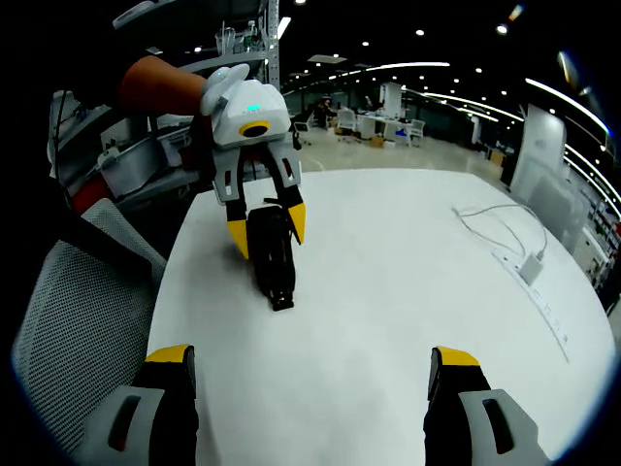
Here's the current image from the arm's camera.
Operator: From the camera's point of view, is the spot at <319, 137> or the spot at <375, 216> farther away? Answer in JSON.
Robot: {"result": "spot at <319, 137>"}
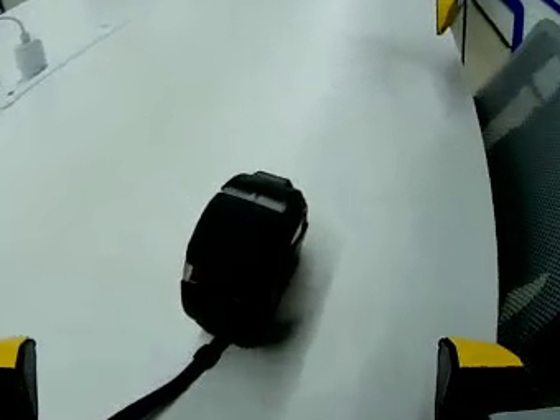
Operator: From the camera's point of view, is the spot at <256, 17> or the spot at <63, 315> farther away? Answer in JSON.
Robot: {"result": "spot at <256, 17>"}
